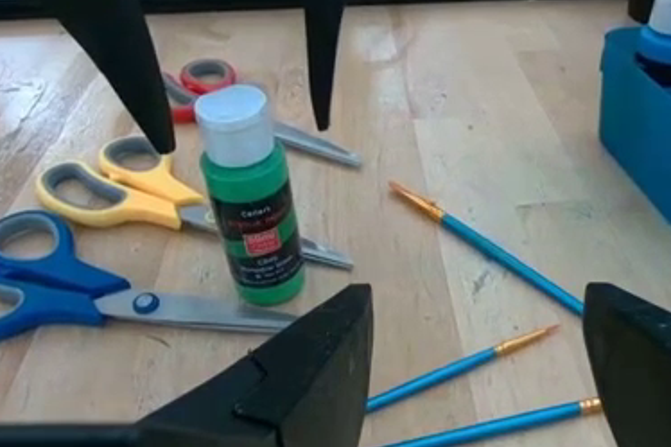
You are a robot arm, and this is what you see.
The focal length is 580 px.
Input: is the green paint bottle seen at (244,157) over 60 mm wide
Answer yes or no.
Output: no
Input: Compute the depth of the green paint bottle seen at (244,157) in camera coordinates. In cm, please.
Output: 22.0 cm
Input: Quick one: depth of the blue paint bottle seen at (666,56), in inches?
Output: 12.5 in
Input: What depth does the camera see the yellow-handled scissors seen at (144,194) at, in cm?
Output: 31.7 cm
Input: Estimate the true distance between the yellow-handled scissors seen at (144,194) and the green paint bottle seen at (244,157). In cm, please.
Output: 12.9 cm
